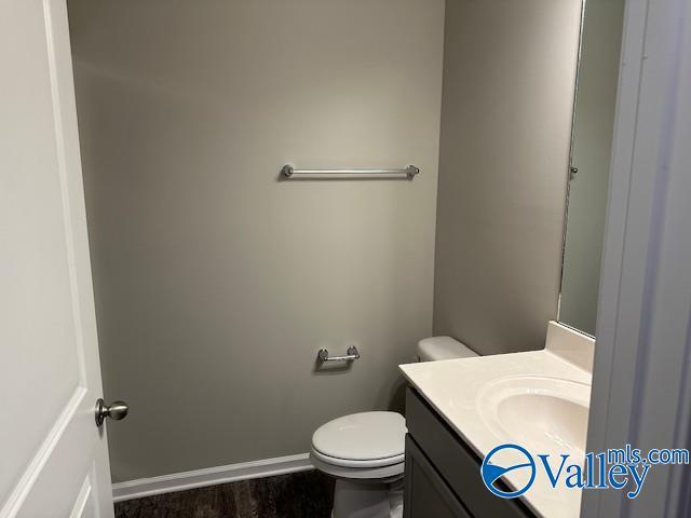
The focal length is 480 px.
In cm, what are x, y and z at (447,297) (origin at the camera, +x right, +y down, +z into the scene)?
(47, 18, 222)

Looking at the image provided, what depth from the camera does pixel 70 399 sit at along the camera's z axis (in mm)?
853

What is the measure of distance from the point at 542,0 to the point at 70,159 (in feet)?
4.67

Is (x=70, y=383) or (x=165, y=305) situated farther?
(x=165, y=305)

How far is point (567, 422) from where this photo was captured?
1.21m

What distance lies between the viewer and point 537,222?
1575mm

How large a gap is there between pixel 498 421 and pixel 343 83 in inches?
60.7

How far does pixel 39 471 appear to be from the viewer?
68 cm

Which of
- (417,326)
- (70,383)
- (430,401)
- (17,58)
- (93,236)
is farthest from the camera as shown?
(417,326)

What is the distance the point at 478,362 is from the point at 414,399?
0.24 m

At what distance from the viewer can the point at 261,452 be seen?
2.29m

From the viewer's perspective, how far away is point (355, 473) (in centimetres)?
171

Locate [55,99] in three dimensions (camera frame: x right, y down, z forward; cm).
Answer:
(-50, -27, 83)

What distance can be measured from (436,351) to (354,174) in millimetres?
847

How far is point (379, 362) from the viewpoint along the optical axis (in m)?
2.37

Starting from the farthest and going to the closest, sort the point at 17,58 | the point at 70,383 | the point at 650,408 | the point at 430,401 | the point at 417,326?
the point at 417,326
the point at 430,401
the point at 70,383
the point at 17,58
the point at 650,408

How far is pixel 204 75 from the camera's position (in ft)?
6.39

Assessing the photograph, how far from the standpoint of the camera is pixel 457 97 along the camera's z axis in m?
2.05

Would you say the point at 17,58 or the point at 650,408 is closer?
the point at 650,408

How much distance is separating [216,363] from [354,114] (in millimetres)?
1266

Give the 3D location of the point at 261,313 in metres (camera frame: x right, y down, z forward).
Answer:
(-0.38, 0.25, 2.18)

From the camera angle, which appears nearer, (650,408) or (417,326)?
(650,408)

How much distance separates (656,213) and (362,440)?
5.14 feet
